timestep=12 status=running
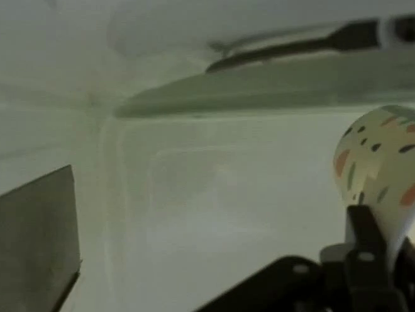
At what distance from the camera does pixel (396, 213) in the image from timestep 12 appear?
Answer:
Close to 5.2 inches.
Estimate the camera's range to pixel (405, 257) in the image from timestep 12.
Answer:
4.5 inches or so.
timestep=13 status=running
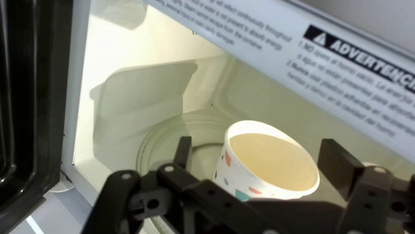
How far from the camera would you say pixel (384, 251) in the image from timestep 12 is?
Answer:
Close to 4.7 inches.
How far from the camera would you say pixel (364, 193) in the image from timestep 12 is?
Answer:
Looks like 6.2 inches.
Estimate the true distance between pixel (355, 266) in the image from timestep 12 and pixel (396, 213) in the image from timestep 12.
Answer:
Approximately 1.1 inches.
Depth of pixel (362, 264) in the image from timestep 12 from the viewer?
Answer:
It's roughly 4.4 inches from the lens.
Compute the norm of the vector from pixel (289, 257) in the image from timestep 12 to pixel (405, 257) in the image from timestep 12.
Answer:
Looks like 1.2 inches.
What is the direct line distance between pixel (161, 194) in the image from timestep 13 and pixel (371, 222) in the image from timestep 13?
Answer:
They're about 3.2 inches apart.
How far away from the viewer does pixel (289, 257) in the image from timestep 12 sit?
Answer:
About 4.6 inches from the camera.
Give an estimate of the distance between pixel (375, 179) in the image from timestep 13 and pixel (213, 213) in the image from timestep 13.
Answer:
Approximately 2.9 inches.
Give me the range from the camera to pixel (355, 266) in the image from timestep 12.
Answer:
Somewhere near 4.4 inches.
